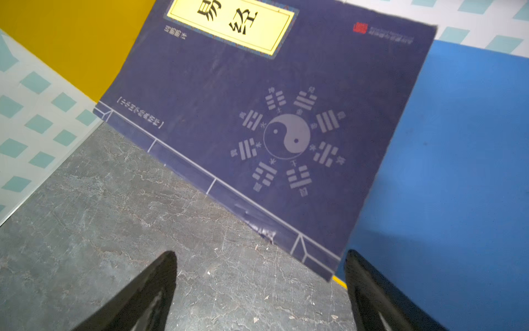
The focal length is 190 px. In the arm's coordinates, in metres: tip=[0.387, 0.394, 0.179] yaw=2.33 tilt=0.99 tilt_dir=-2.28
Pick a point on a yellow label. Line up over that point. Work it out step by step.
Yellow label: pixel (250, 23)
Going straight down, the gripper lands at: (279, 267)
Offset right in the image ≈ 0.004 m
Offset up in the image ≈ 0.132 m
Image right, in the arm's axes = (cos(yaw), sin(yaw)) = (cos(2.33), sin(2.33)) = (-0.688, 0.725)
Image up, in the arm's axes = (-sin(yaw), cos(yaw)) = (-0.725, -0.688)
Move = offset right × image right + offset up × image up = 0.004 × (-0.688, 0.725) + 0.132 × (-0.725, -0.688) = (-0.098, -0.088) m
Target = tip + move = (0.387, 0.394) + (-0.098, -0.088) = (0.289, 0.306) m
Length of the move = √((-0.098)² + (-0.088)²) = 0.132 m
Already lined up (within 0.02 m)? 0.132 ≥ 0.02, so no
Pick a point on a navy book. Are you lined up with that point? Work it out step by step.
Navy book: pixel (261, 93)
Going straight down, the gripper lands at: (279, 267)
Offset right in the image ≈ 0.008 m (measured in the arm's xy plane; from this camera angle, the point appears left of the landing spot)
Offset up in the image ≈ 0.082 m
Image right, in the arm's axes = (cos(yaw), sin(yaw)) = (cos(2.33), sin(2.33)) = (-0.688, 0.725)
Image up, in the arm's axes = (-sin(yaw), cos(yaw)) = (-0.725, -0.688)
Move = offset right × image right + offset up × image up = 0.008 × (-0.688, 0.725) + 0.082 × (-0.725, -0.688) = (-0.065, -0.051) m
Target = tip + move = (0.387, 0.394) + (-0.065, -0.051) = (0.322, 0.343) m
Length of the move = √((-0.065)² + (-0.051)²) = 0.083 m
Lined up (within 0.02 m)? 0.083 ≥ 0.02, so no
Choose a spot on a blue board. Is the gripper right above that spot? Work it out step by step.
Blue board: pixel (441, 230)
Going straight down, the gripper lands at: (279, 267)
Offset right in the image ≈ 0.103 m
Offset up in the image ≈ 0.014 m
Image right, in the arm's axes = (cos(yaw), sin(yaw)) = (cos(2.33), sin(2.33)) = (-0.688, 0.725)
Image up, in the arm's axes = (-sin(yaw), cos(yaw)) = (-0.725, -0.688)
Move = offset right × image right + offset up × image up = 0.103 × (-0.688, 0.725) + 0.014 × (-0.725, -0.688) = (-0.081, 0.065) m
Target = tip + move = (0.387, 0.394) + (-0.081, 0.065) = (0.306, 0.459) m
Length of the move = √((-0.081)² + 0.065²) = 0.104 m
Lined up (within 0.02 m)? 0.104 ≥ 0.02, so no
